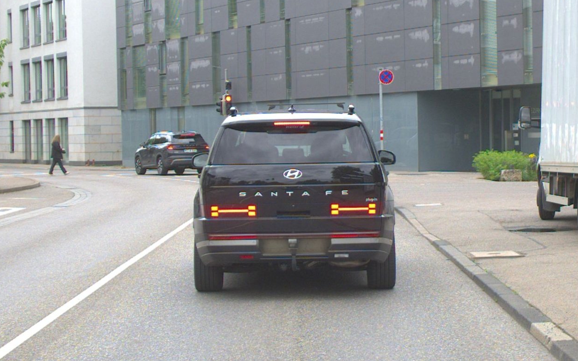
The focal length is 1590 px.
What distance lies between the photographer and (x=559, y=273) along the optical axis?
15630 mm

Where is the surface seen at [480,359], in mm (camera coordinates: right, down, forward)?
(1270, 1181, 10548)

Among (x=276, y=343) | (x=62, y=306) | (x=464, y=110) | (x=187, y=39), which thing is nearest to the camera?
(x=276, y=343)

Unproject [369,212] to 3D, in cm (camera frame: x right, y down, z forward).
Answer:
(69, 27, 1375)

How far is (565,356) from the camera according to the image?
1059 cm

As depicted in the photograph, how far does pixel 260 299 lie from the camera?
14.3 metres

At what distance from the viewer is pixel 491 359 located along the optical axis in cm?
1057

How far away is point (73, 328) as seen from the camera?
489 inches

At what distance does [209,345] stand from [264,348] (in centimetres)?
48

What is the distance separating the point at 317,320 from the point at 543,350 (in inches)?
92.3

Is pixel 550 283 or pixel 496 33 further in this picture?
pixel 496 33

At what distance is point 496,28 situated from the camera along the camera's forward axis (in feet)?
165

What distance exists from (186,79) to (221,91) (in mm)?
4264

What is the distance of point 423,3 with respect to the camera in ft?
179

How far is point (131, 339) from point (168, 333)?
0.36 meters

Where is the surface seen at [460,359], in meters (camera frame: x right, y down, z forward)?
(1.15, 1.19, 10.61)

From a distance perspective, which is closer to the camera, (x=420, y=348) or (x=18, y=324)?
(x=420, y=348)

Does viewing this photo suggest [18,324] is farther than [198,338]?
Yes

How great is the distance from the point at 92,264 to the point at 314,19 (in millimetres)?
44724

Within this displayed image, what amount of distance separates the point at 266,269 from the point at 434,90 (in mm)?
40910

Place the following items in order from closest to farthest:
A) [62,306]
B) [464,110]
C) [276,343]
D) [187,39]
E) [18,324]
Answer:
[276,343]
[18,324]
[62,306]
[464,110]
[187,39]

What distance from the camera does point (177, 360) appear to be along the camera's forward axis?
10.7 meters

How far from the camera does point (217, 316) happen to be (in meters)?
13.3
